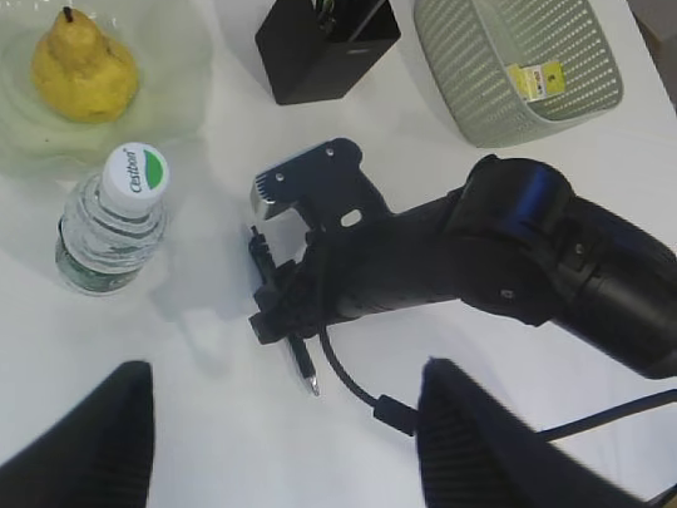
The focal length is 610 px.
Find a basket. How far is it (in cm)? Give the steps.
Position in the image: (474, 20)
Opposite edges: (433, 73), (591, 10)
Apparent size = sqrt((591 - 433)^2 + (73 - 10)^2) = 170 px
True size ≈ 17.3 cm
Distance = focal length * true size / apparent size = 610 * 17.3 / 170 = 62.1 cm
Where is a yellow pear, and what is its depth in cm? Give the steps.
Position in the image: (84, 74)
Opposite edges: (57, 109), (108, 38)
Apparent size = sqrt((108 - 57)^2 + (109 - 38)^2) = 87 px
True size ≈ 6.5 cm
Distance = focal length * true size / apparent size = 610 * 6.5 / 87 = 45.6 cm
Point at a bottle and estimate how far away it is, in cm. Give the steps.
Position in the image: (113, 223)
Opposite edges: (75, 187), (154, 249)
Apparent size = sqrt((154 - 75)^2 + (249 - 187)^2) = 100 px
True size ≈ 5.7 cm
Distance = focal length * true size / apparent size = 610 * 5.7 / 100 = 34.8 cm
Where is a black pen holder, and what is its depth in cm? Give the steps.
Position in the image: (310, 67)
Opposite edges: (268, 13), (366, 71)
Apparent size = sqrt((366 - 268)^2 + (71 - 13)^2) = 114 px
True size ≈ 10.0 cm
Distance = focal length * true size / apparent size = 610 * 10.0 / 114 = 53.5 cm
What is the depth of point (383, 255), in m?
0.348
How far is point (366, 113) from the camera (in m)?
0.609
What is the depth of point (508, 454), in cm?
8.5
